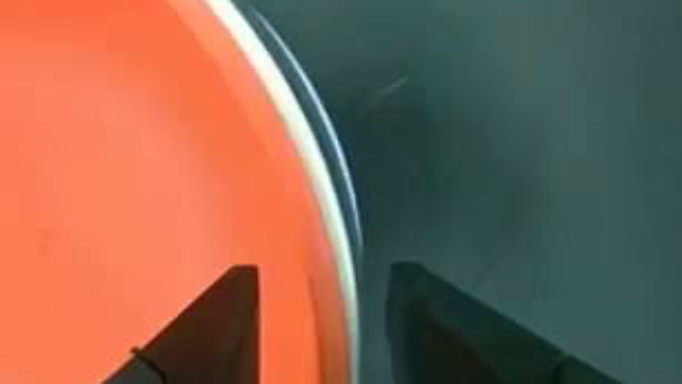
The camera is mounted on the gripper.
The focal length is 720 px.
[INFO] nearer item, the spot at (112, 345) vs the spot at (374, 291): spot at (112, 345)
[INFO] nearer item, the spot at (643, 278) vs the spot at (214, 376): spot at (214, 376)
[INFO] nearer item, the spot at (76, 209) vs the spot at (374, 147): spot at (76, 209)
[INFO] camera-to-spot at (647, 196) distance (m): 0.208
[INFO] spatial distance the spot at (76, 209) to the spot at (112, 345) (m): 0.029
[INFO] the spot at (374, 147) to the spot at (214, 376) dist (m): 0.139
